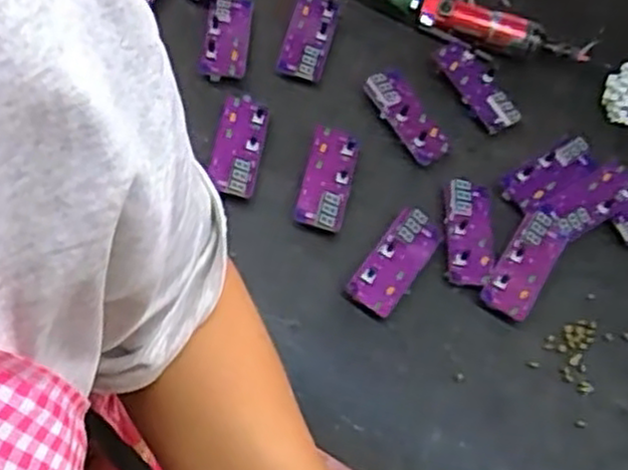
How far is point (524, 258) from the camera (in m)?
0.736
